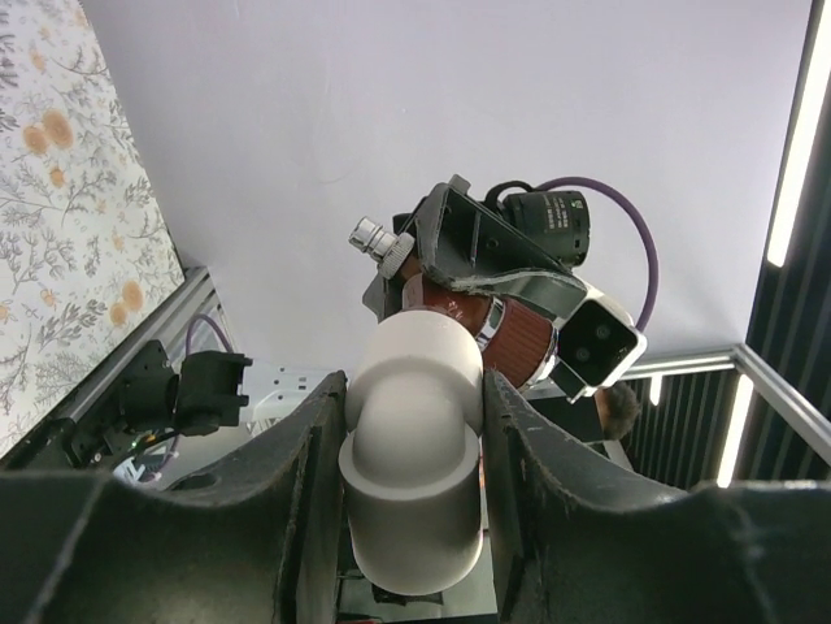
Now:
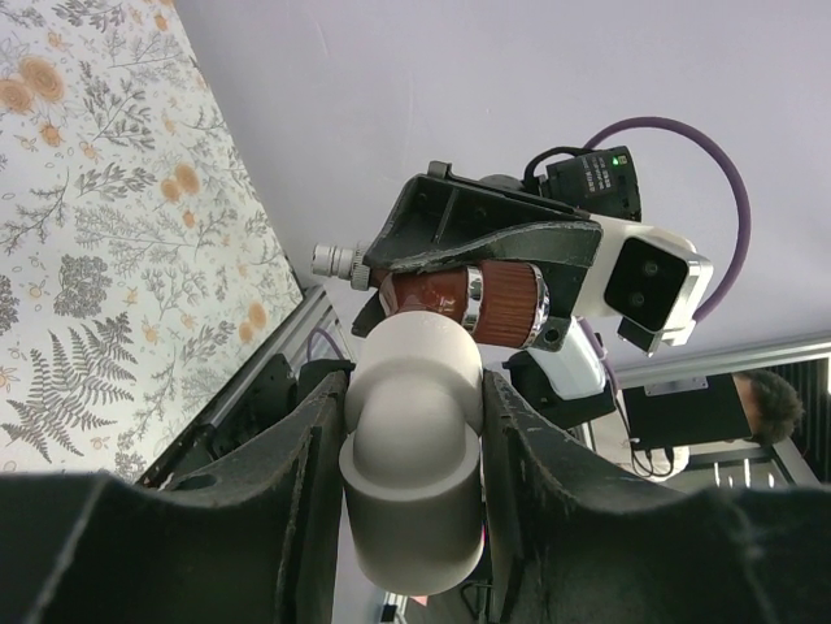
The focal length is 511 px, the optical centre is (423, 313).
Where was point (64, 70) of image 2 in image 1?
out of view
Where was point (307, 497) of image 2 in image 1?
on the gripper
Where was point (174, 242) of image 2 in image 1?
[37, 202]
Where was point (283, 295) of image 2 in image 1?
[163, 275]
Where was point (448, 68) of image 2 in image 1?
[369, 60]
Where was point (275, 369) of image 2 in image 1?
[150, 358]
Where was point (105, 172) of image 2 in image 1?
out of view
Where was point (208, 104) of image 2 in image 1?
[88, 45]
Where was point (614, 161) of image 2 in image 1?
moved
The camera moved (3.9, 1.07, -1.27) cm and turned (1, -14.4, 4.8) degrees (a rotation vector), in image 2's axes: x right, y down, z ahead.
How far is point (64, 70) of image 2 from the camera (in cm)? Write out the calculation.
Same point in image 1: out of view, so can't triangulate
Depth by eye ~ 50.1 cm
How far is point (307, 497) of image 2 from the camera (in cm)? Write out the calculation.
Same point in image 1: it moves with the camera, so can't triangulate
Depth by eye ~ 7.9 cm
